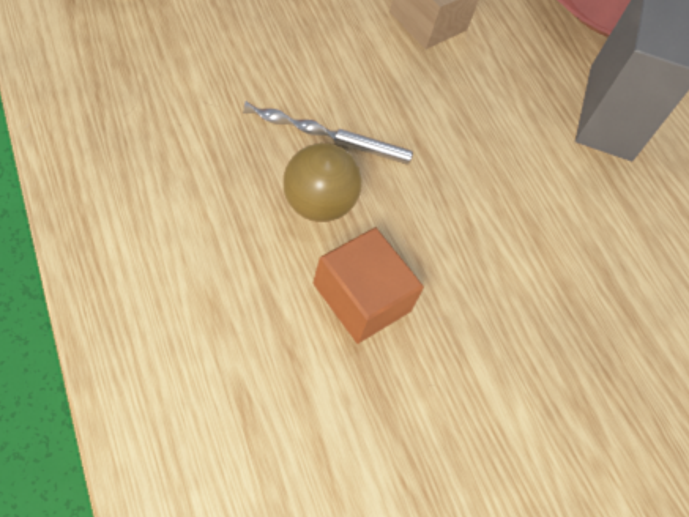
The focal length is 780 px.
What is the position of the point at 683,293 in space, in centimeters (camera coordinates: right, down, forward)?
(18.8, 1.9, 44.7)

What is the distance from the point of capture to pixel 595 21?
545 millimetres

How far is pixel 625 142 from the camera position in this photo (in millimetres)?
478

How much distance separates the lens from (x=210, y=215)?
42.3cm

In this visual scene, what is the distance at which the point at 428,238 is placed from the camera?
438 millimetres

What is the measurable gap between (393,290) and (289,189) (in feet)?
0.256

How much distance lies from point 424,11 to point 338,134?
0.109m

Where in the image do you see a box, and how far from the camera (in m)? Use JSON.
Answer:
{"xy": [644, 66], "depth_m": 0.429}

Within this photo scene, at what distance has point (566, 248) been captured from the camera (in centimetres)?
45.0

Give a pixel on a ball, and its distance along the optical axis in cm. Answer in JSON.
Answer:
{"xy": [322, 182], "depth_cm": 39.8}

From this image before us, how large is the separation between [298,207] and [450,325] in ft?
0.330

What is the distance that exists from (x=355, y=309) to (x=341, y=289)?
0.48 inches

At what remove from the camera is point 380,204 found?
1.460 feet

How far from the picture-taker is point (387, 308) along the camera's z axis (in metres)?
0.378

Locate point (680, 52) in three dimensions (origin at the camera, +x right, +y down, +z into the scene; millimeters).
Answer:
(180, -111, 426)

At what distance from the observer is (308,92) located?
0.478 metres
